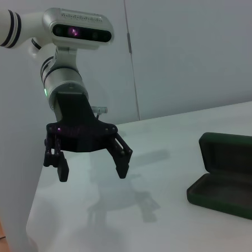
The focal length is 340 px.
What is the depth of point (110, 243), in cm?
39.6
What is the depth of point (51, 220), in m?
0.45
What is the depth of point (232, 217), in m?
0.41
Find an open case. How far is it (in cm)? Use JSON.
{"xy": [246, 183], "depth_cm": 46.3}
